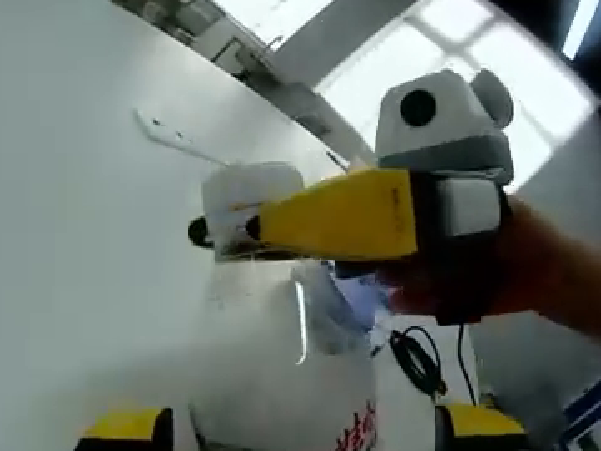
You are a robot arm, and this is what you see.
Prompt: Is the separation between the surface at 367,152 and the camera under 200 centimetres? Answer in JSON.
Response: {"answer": false}

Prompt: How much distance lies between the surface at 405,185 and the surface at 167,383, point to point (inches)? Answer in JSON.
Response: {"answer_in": 5.6}

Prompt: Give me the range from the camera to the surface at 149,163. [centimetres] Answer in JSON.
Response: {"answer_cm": 29.0}

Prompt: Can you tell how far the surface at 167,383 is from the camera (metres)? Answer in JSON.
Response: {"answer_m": 0.152}

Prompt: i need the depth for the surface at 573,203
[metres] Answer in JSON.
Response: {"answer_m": 2.010}

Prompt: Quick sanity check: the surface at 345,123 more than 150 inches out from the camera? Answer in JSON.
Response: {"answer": false}

